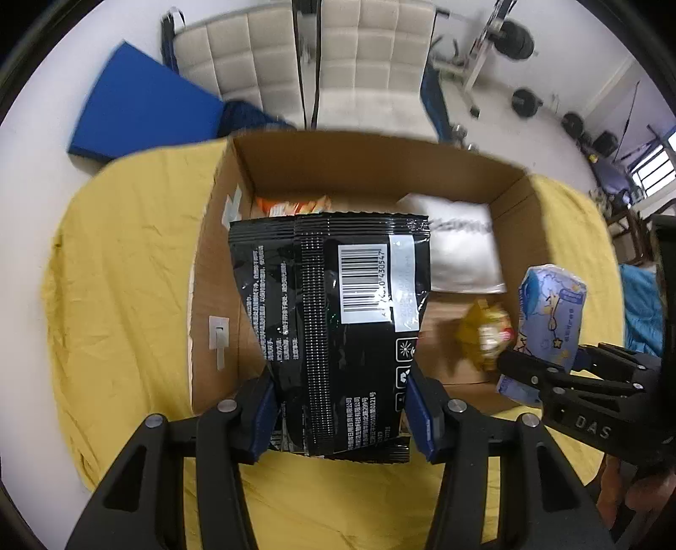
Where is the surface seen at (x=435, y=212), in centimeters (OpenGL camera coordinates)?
(10.4, 7.6, -25.9)

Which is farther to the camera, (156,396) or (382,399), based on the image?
(156,396)

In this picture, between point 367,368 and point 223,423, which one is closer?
point 223,423

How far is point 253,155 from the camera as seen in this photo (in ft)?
0.785

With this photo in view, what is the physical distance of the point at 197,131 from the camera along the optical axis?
0.528 m

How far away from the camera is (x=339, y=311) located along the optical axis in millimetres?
90

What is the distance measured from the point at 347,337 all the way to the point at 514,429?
69mm

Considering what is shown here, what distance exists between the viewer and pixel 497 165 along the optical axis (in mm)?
237

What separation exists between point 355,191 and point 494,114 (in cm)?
195.4

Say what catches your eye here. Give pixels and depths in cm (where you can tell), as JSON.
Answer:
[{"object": "yellow cloth", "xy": [126, 275], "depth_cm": 26.5}, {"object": "blue mat", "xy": [144, 110]}, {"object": "open cardboard box", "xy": [380, 169], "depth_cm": 27.1}, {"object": "yellow snack", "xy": [486, 334], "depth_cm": 25.0}, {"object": "black snack bag", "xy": [330, 304], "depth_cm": 9.0}]

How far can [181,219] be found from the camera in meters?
0.298

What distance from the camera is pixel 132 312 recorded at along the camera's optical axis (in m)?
0.255

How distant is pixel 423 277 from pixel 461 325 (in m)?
0.232

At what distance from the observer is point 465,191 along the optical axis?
0.965ft

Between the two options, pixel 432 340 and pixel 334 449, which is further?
pixel 432 340

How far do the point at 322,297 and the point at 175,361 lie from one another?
26.1cm

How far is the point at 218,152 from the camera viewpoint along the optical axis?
12.95 inches

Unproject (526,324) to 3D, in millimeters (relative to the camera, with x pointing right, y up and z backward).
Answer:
(147, -32, -163)
